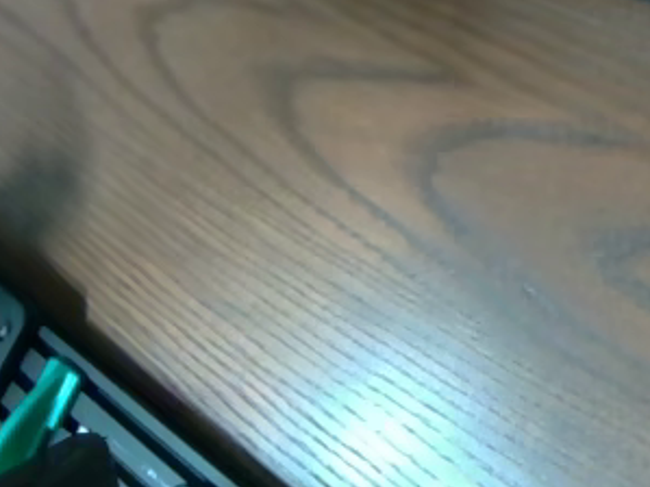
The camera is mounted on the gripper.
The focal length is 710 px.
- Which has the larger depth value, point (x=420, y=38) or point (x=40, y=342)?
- Point (x=40, y=342)
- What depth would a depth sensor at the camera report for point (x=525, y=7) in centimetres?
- 31.4 cm
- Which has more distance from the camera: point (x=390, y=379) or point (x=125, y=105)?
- Point (x=125, y=105)
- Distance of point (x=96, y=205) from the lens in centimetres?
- 42.8 cm
